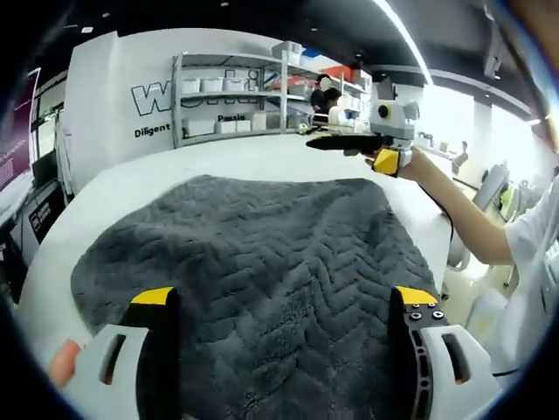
Q: If you measured from the camera, how much farther would the point at (327, 150) be than the point at (182, 234)? Answer in centimeters.
A: Roughly 55.7 cm
Q: Let me know the depth of the point at (268, 139). Answer in centimeters.
A: Roughly 102.2 cm
Q: Estimate depth: the point at (372, 65). Answer in centimeters.
A: Roughly 359.9 cm
Q: Give the depth of the point at (279, 241) relative to the camera. Answer in centimeters.
A: Roughly 17.2 cm
Q: Need to know the nearer one: the point at (428, 129) or the point at (192, 107).
A: The point at (192, 107)
Q: Measure the point at (279, 241) to the point at (268, 139), straight line. Answer in centimeters.
A: Roughly 95.7 cm
Q: Estimate how far the point at (192, 107) lies from the point at (182, 234) in the physical scene. Answer in centimeters.
A: Roughly 279.0 cm
